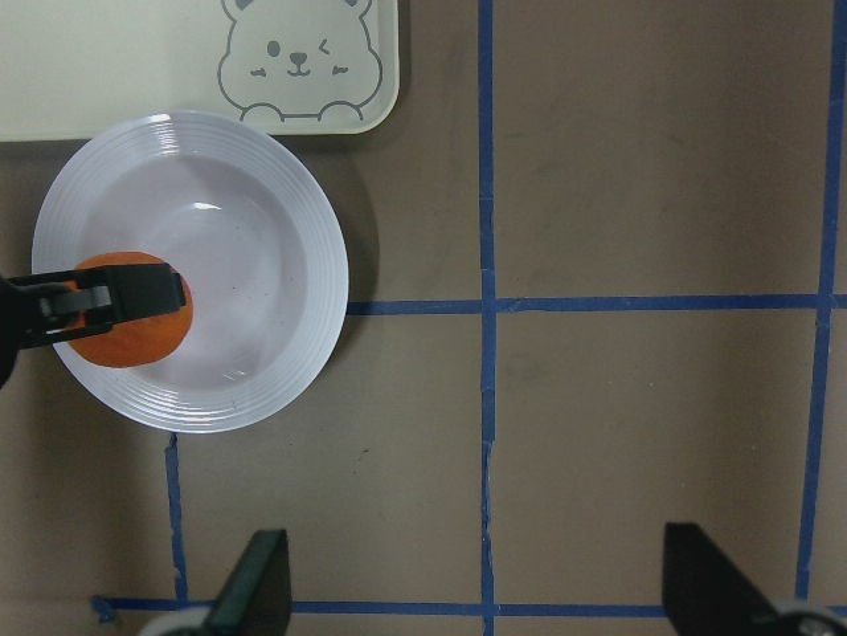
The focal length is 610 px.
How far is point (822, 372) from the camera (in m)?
0.442
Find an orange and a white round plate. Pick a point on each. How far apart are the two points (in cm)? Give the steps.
Orange: pixel (134, 343), depth ≈ 36.3 cm
White round plate: pixel (199, 191), depth ≈ 43.3 cm
Gap in the image plane ≈ 10.5 cm
Depth gap = 43.3 − 36.3 = 7.0 cm
Total distance = √(gap in the image plane² + depth gap²) = √(10.5² + 7.0²) = 12.6 cm
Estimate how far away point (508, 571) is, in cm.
47.5
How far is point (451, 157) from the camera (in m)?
0.433
